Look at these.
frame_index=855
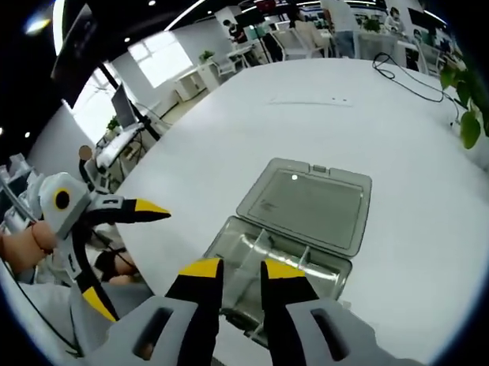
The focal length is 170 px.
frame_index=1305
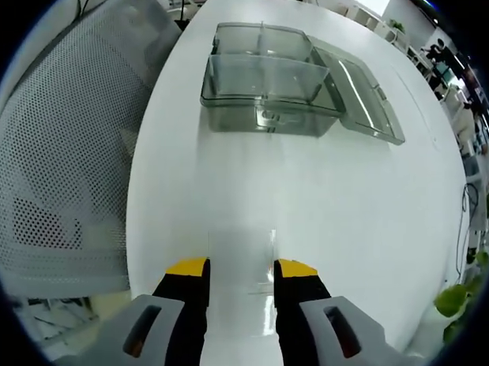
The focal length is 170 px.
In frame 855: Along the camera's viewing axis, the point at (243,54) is 107.2 in out.
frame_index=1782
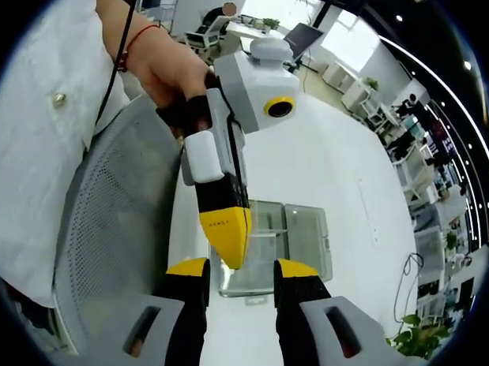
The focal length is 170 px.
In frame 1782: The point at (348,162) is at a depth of 21.7 in.
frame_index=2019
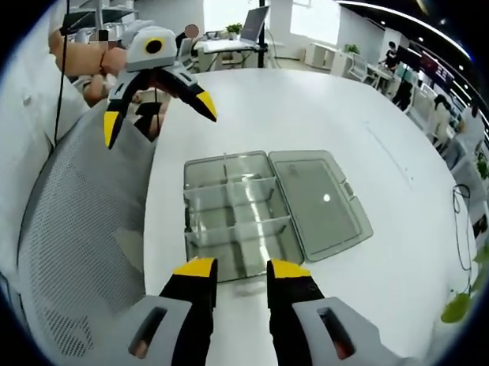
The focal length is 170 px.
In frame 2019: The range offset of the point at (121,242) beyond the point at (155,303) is 5.3 in.
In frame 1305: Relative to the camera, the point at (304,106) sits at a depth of 4.3 in.
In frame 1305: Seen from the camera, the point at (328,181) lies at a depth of 5.7 in.
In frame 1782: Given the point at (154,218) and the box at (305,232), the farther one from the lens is the box at (305,232).
